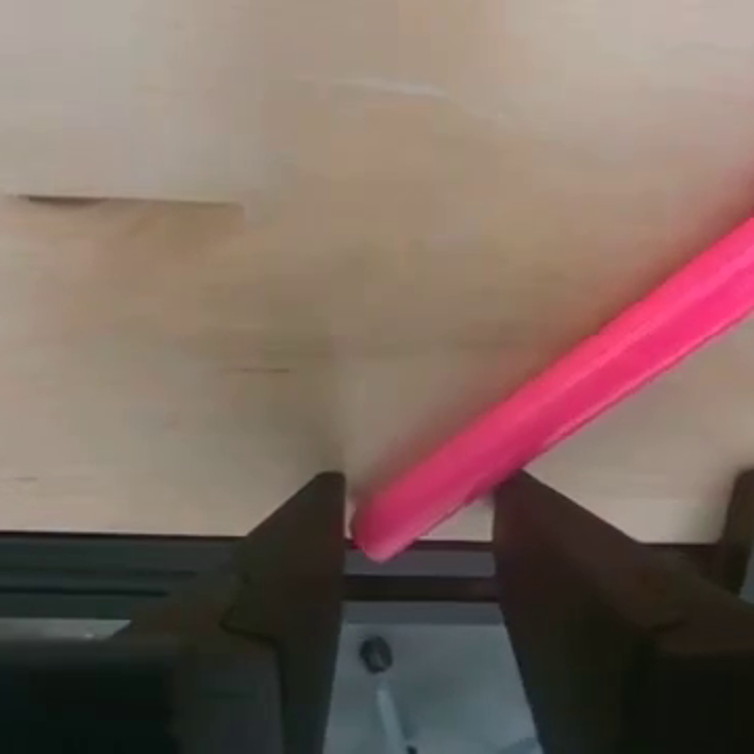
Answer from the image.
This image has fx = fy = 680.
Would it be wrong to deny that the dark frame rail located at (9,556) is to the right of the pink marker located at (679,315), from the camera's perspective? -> No.
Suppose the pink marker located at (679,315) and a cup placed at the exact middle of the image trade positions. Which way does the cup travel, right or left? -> Right.
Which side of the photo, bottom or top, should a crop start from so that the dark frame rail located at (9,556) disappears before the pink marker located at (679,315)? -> Bottom.
